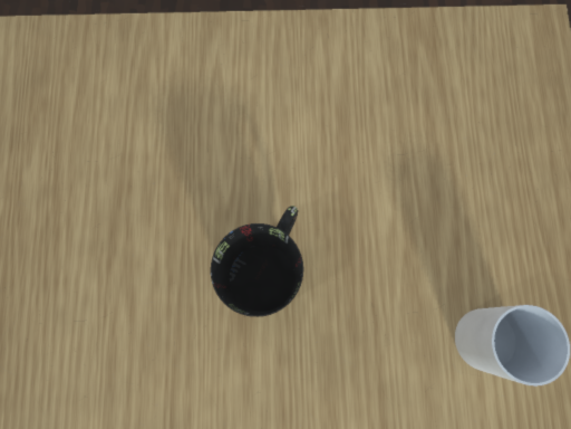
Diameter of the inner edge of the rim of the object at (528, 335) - 2.4 in
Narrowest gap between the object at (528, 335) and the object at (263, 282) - 6.5 in
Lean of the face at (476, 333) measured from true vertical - 1°
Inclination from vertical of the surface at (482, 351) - 1°
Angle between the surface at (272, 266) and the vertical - 90°
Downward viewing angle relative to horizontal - 78°
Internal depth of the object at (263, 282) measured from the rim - 3.6 in
